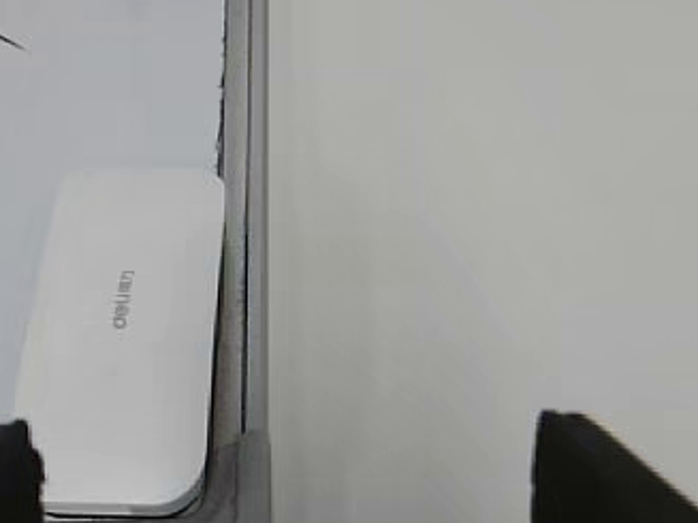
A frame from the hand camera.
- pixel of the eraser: x=122, y=340
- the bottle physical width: Not in this picture.
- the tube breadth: Can't see any tube.
